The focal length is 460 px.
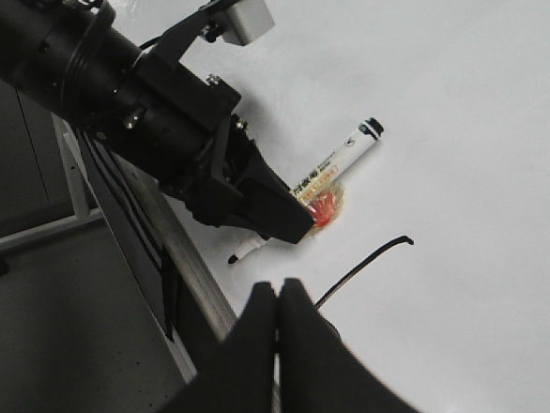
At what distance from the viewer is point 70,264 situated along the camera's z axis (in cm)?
152.1

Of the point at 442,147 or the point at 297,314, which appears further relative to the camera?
the point at 442,147

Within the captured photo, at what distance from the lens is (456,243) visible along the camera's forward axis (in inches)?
10.26

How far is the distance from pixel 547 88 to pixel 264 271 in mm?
206

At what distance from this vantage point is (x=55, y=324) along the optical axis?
1392mm

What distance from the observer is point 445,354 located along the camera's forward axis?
252 millimetres

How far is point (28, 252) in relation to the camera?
1539 mm

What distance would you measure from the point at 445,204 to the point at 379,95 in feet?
0.288

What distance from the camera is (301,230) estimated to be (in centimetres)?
28.8

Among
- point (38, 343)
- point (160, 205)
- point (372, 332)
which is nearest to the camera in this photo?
point (372, 332)

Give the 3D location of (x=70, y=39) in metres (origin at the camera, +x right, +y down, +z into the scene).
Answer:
(-0.099, -0.081, 0.224)

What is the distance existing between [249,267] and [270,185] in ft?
0.276

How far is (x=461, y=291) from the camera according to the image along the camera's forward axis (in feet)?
0.833

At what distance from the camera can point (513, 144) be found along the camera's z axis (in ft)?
0.845

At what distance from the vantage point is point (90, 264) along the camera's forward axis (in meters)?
1.525

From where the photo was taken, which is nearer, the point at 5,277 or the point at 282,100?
the point at 282,100

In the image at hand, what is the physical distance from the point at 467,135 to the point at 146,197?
258mm

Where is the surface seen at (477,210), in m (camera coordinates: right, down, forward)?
(0.114, 0.002, 0.259)

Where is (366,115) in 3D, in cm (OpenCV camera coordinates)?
(6.2, -6.1, 30.9)

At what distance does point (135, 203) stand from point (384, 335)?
0.801ft

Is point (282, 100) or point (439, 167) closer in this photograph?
point (439, 167)

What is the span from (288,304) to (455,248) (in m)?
0.191

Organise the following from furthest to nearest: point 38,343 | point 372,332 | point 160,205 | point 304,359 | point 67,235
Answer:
1. point 67,235
2. point 38,343
3. point 160,205
4. point 372,332
5. point 304,359
